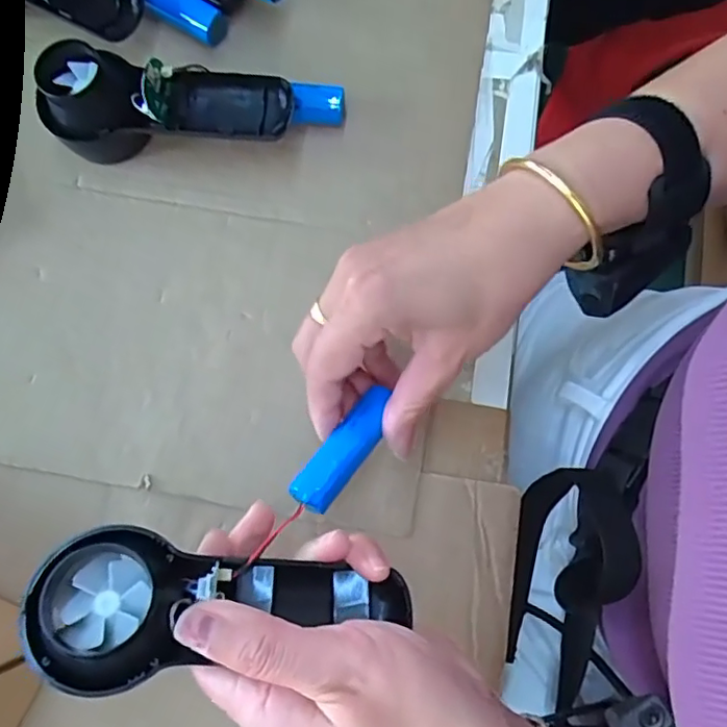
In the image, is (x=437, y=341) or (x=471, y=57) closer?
(x=437, y=341)

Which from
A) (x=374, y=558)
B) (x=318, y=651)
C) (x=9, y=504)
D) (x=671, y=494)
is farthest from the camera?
(x=9, y=504)

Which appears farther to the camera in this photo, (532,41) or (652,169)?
(532,41)

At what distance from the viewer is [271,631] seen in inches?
8.75

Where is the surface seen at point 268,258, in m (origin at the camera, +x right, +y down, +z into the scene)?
(-0.059, -0.064, 0.368)

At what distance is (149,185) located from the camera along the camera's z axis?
0.380 metres

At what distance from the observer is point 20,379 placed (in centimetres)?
35.0

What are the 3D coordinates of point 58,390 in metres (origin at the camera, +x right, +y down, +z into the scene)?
(-0.178, 0.016, 0.350)

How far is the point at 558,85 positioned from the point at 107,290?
2.195 ft

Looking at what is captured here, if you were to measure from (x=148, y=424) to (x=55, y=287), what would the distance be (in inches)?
4.15

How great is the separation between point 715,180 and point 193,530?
325 mm

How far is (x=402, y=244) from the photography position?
0.869 feet

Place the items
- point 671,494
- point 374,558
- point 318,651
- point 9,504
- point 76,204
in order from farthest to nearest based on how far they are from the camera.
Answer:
point 76,204
point 9,504
point 671,494
point 374,558
point 318,651

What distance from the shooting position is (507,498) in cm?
34.2

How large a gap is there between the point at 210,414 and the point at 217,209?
12.9cm

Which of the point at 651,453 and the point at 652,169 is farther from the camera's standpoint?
the point at 651,453

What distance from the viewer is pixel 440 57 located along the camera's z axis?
0.407 m

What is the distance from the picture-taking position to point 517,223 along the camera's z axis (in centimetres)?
25.4

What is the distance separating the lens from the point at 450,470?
0.343m

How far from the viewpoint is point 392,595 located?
259 millimetres

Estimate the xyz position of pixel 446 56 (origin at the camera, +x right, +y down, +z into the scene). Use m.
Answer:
(0.056, -0.208, 0.406)

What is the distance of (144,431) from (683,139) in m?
0.314

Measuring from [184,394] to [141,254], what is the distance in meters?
0.094
